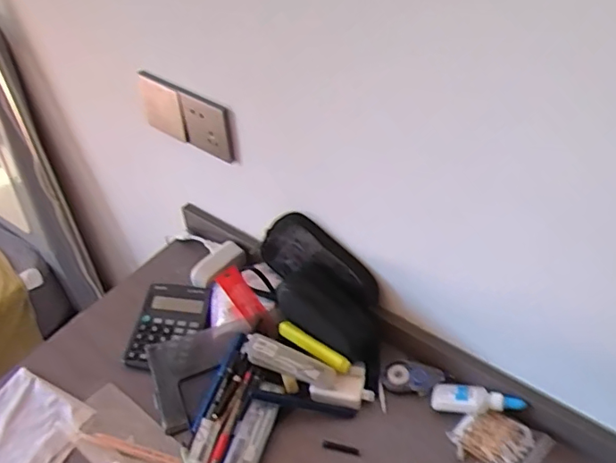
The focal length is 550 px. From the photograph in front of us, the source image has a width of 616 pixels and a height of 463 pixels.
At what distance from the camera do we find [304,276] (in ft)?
2.44

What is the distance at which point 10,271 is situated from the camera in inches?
53.43

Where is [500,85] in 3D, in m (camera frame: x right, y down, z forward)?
(0.209, -0.158, 0.596)

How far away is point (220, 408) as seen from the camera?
0.70 m

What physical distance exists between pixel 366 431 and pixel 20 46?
0.93 m

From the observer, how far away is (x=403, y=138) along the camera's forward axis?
651mm

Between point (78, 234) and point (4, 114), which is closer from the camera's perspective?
point (4, 114)

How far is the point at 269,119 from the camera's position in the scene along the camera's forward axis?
658 mm

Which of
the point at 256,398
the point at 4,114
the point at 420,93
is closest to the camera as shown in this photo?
the point at 420,93

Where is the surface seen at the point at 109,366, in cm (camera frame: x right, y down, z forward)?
(-28.1, 19.1, 77.7)

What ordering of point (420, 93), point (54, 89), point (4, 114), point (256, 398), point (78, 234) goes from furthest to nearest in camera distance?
point (78, 234) → point (4, 114) → point (54, 89) → point (256, 398) → point (420, 93)

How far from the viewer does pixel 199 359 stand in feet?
2.54

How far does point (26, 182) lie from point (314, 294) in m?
0.90

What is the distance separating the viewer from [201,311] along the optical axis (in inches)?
32.24

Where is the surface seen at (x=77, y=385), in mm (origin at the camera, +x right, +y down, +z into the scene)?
(-322, 215, 768)

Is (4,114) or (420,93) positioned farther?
(4,114)

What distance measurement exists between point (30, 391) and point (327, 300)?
16.66 inches

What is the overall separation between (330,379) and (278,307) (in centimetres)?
12.2

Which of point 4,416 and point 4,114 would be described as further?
point 4,114

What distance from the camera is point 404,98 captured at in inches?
24.43

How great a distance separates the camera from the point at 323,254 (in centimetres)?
77.8

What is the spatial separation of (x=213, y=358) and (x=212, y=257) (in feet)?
0.56

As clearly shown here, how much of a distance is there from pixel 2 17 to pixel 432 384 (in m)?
0.99
